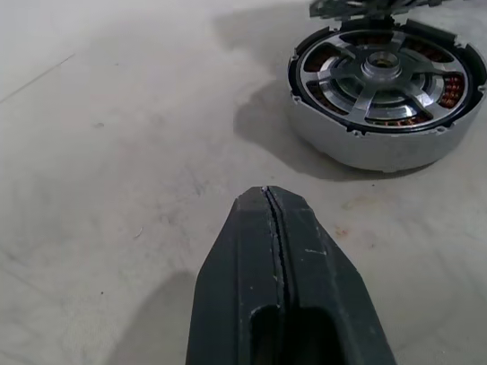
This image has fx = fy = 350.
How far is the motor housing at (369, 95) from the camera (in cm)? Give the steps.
Physical span ≈ 8.6 cm
Opposite edges: (291, 95), (485, 95)
Span in the image = 485 − 291 = 194 px
Depth = focal length × physical span ÷ span in the image = 350 × 8.6 ÷ 194 = 15.5 cm
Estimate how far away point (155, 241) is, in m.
0.165
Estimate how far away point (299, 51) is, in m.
0.189
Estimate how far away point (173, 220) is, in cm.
17.1
